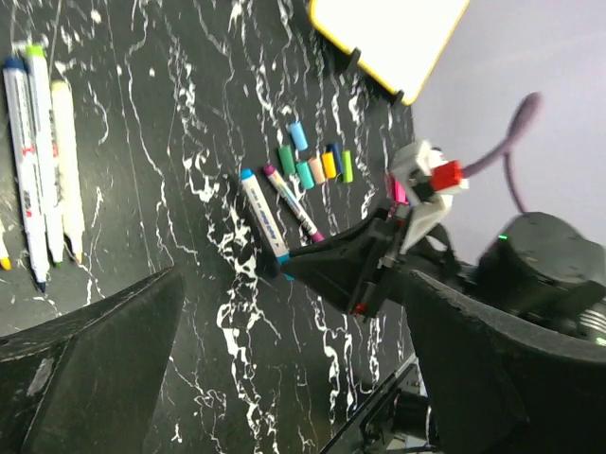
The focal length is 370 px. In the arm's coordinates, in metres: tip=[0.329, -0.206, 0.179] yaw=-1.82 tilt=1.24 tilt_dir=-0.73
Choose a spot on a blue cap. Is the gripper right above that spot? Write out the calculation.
Blue cap: pixel (17, 65)
Going straight down, the gripper lands at: (99, 274)
Error right in the image ≈ -0.058 m
Error up in the image ≈ 0.118 m
Image right, in the arm's axes = (cos(yaw), sin(yaw)) = (cos(-1.82), sin(-1.82)) = (-0.247, -0.969)
Image up, in the arm's axes = (-sin(yaw), cos(yaw)) = (0.969, -0.247)
Move = error right · image right + error up · image up = -0.058 · (-0.247, -0.969) + 0.118 · (0.969, -0.247) = (0.129, 0.027) m
New position = tip + move = (0.329, -0.206) + (0.129, 0.027) = (0.458, -0.179) m
Distance to move = √(0.129² + 0.027²) = 0.132 m
Lined up (within 0.02 m)? 0.132 ≥ 0.02, so no
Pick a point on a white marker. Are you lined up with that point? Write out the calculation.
White marker: pixel (60, 89)
Going straight down, the gripper lands at: (99, 274)
Error right in the image ≈ -0.037 m
Error up in the image ≈ 0.112 m
Image right, in the arm's axes = (cos(yaw), sin(yaw)) = (cos(-1.82), sin(-1.82)) = (-0.247, -0.969)
Image up, in the arm's axes = (-sin(yaw), cos(yaw)) = (0.969, -0.247)
Move = error right · image right + error up · image up = -0.037 · (-0.247, -0.969) + 0.112 · (0.969, -0.247) = (0.118, 0.008) m
New position = tip + move = (0.329, -0.206) + (0.118, 0.008) = (0.447, -0.198) m
Distance to move = √(0.118² + 0.008²) = 0.118 m
Lined up (within 0.02 m)? 0.118 ≥ 0.02, so no
